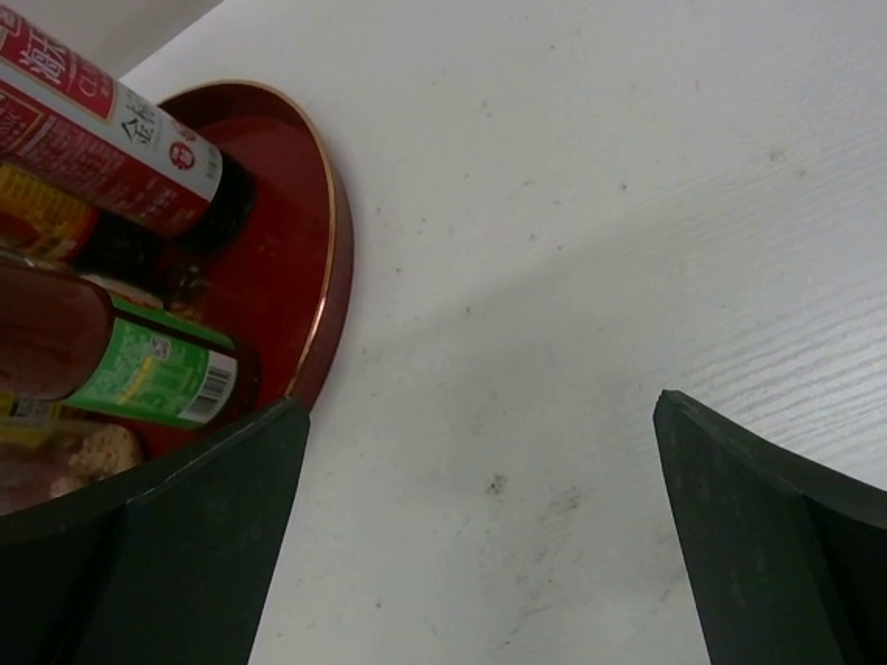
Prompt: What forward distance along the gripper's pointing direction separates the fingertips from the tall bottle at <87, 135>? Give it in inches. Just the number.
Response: 6.7

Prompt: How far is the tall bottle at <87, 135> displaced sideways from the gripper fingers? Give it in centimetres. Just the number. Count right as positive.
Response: -18.7

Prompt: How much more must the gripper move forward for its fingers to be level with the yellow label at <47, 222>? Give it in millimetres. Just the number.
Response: 184

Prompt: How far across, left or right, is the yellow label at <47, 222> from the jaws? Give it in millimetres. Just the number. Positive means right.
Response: -248

